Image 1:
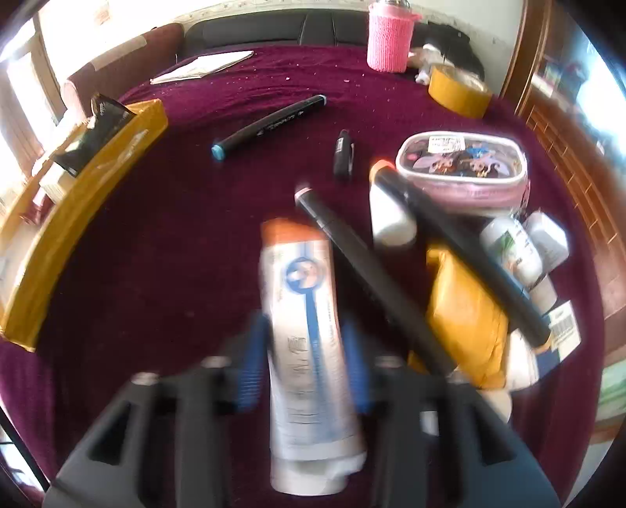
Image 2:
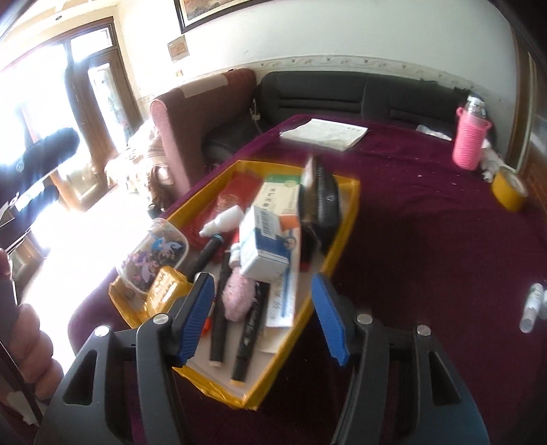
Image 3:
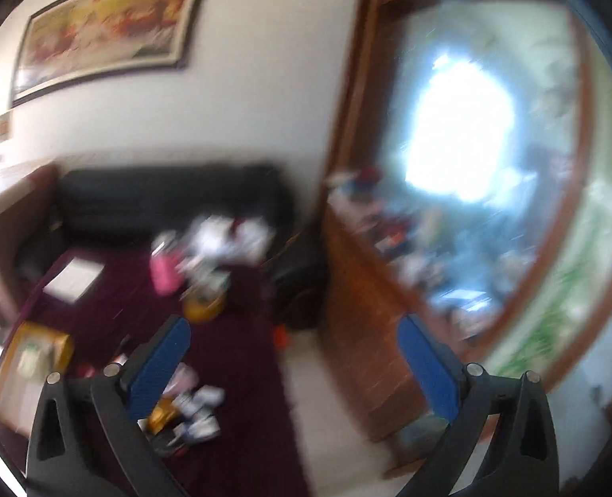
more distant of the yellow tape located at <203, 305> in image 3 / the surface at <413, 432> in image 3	The surface at <413, 432> in image 3
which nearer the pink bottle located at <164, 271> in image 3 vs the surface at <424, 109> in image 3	The pink bottle located at <164, 271> in image 3
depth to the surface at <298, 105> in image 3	155.3 cm
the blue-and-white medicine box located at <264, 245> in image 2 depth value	20.1 cm
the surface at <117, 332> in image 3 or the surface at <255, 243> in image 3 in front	The surface at <117, 332> in image 3
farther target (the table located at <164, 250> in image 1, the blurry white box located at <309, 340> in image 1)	The table
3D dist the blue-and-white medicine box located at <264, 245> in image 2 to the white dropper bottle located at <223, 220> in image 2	8.4 cm
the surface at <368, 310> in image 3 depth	107.6 cm
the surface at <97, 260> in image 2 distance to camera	133.8 cm
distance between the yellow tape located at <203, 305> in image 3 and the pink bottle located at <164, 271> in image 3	15.8 cm
